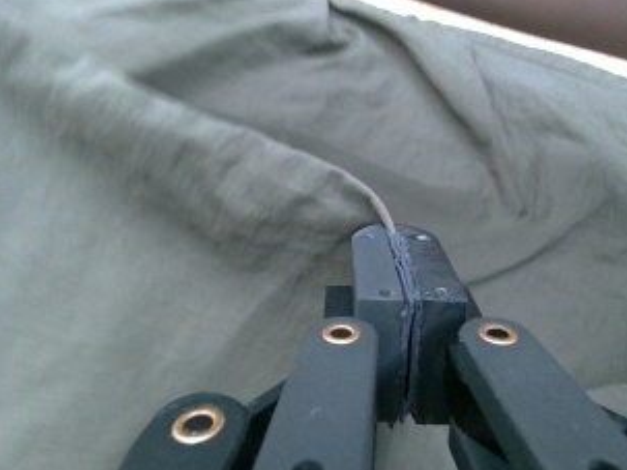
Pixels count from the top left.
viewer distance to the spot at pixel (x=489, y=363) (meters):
0.064
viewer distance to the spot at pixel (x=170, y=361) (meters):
0.191
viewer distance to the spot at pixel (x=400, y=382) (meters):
0.085
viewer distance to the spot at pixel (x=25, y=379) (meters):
0.188
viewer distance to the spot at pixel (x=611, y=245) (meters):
0.208
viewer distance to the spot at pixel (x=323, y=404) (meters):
0.058
